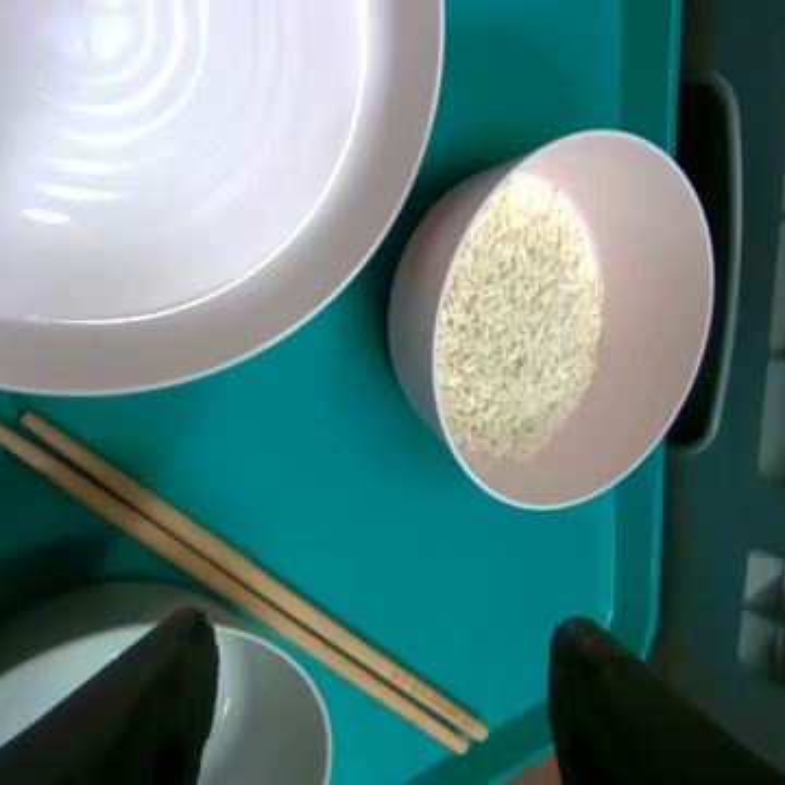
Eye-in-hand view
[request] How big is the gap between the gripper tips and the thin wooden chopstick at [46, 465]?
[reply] About 13.5 cm
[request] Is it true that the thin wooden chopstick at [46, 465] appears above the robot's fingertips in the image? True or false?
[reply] True
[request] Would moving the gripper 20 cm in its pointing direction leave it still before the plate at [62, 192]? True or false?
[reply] False
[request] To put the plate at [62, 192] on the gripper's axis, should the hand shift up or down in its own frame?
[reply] Up
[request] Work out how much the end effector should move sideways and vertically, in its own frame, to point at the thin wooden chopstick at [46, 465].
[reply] 9.2 cm to the left, 3.0 cm down
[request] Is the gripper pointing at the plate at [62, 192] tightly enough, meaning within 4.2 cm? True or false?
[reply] False
